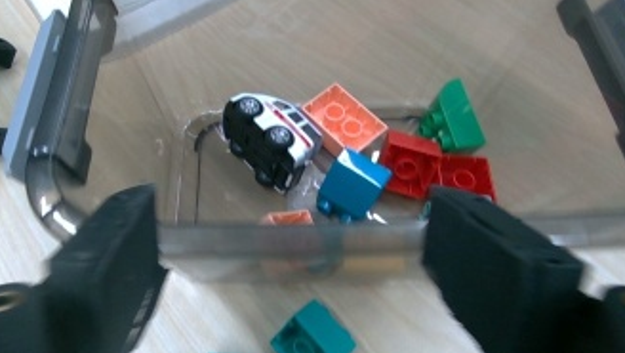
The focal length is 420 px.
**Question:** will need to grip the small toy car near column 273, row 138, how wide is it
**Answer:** approx. 6.2 cm

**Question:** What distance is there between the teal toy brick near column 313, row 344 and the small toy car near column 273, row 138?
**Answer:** approx. 11.3 cm

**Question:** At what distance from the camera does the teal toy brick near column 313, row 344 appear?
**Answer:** approx. 21.0 cm

